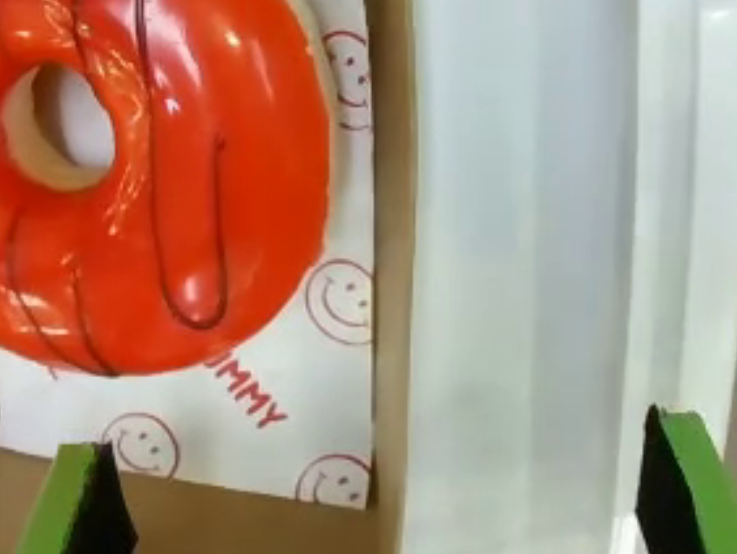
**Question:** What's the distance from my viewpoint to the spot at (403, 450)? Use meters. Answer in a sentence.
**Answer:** The depth of the spot at (403, 450) is 0.174 m.

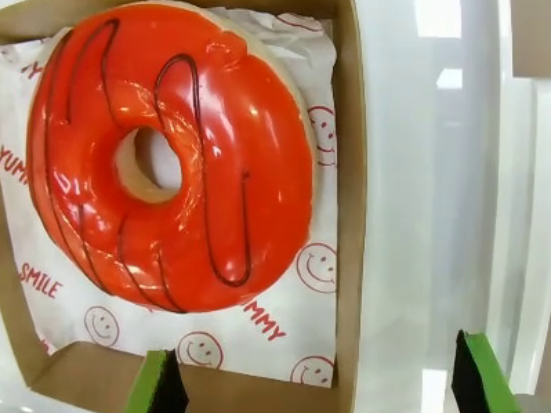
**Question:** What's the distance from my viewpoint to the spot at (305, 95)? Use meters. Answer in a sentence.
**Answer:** The depth of the spot at (305, 95) is 0.138 m.

